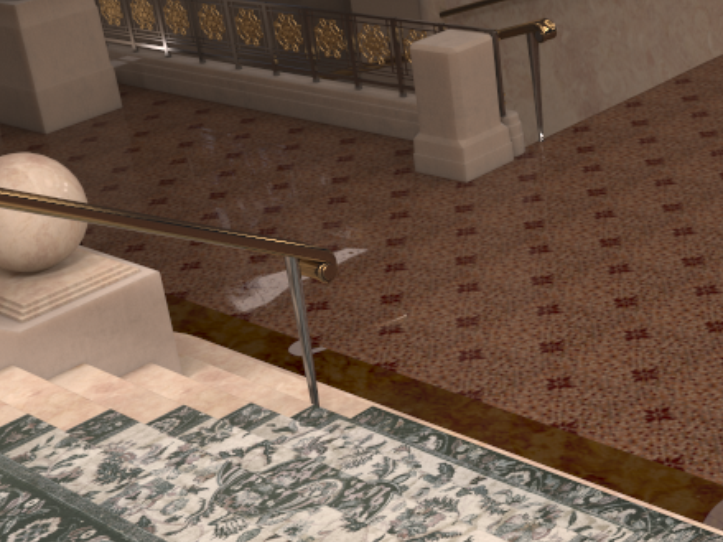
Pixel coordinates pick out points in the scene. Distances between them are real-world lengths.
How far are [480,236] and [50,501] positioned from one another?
4.38m

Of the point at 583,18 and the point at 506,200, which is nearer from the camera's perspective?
the point at 506,200

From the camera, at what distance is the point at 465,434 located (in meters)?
6.09

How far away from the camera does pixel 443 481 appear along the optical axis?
490 cm

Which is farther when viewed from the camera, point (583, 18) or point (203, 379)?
point (583, 18)

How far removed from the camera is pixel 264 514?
4389mm

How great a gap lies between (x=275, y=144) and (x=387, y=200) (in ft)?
5.22

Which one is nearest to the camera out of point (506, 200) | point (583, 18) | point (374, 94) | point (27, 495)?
point (27, 495)

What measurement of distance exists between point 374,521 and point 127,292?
75.2 inches

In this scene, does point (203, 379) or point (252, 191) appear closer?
point (203, 379)

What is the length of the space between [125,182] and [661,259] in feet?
13.0

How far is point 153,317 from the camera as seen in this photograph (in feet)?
20.0

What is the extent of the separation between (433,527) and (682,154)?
5.07m

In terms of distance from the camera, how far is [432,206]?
8662mm

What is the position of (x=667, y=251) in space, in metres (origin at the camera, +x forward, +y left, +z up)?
(7.58, -1.61, 0.10)

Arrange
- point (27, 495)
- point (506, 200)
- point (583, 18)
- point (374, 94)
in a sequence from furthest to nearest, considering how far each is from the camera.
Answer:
point (583, 18) → point (374, 94) → point (506, 200) → point (27, 495)

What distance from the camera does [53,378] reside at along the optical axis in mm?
5800

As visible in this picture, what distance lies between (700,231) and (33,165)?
363 cm

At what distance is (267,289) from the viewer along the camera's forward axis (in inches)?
309

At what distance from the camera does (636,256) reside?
7574 mm

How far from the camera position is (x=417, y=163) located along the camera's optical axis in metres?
9.24

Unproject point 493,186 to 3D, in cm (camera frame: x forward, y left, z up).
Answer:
(883, -80, 50)

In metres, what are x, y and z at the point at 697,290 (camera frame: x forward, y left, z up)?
(7.08, -1.65, -0.10)
